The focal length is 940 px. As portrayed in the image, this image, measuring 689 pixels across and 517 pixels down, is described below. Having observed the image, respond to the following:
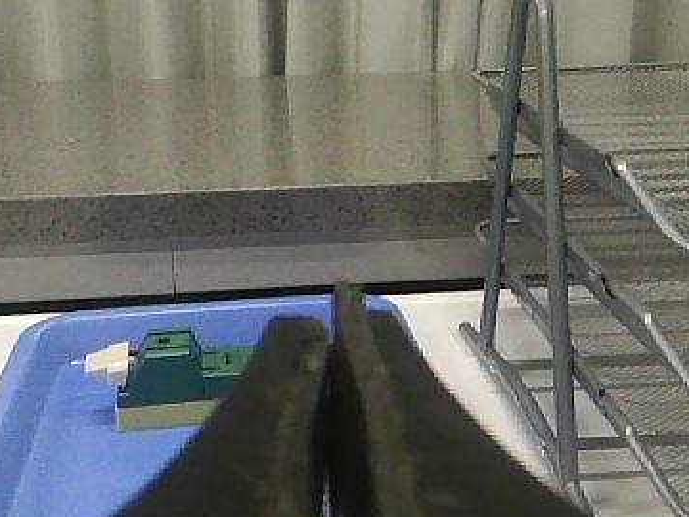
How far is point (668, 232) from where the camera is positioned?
39.5 centimetres

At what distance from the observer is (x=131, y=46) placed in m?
1.29

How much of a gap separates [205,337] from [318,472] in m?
0.59

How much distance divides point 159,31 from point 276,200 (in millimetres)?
605

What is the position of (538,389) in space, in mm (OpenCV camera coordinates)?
(122, 81, 605)

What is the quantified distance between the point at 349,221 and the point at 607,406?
344 mm

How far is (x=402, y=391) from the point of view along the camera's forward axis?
0.321 ft

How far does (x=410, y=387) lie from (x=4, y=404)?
1.656ft

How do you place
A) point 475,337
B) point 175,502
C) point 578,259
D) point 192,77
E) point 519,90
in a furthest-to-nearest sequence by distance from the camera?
point 192,77 > point 475,337 > point 519,90 > point 578,259 > point 175,502

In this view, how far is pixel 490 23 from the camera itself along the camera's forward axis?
130.9cm

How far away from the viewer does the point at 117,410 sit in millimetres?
575

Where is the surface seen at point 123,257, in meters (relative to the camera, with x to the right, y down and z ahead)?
(-0.178, -0.001, 0.758)

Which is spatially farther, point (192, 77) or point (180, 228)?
point (192, 77)

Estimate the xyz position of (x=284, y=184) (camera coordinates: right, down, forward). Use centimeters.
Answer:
(-4.9, -5.9, 75.5)

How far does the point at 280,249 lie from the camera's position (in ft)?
2.53

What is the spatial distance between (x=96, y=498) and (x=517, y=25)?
34.6 cm

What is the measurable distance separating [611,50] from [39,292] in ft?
2.98

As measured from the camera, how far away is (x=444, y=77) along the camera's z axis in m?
1.26

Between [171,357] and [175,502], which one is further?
[171,357]

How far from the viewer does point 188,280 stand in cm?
77.4

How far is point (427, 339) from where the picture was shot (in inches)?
27.67

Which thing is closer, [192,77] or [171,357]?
[171,357]

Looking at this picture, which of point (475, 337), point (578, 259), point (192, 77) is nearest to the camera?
point (578, 259)
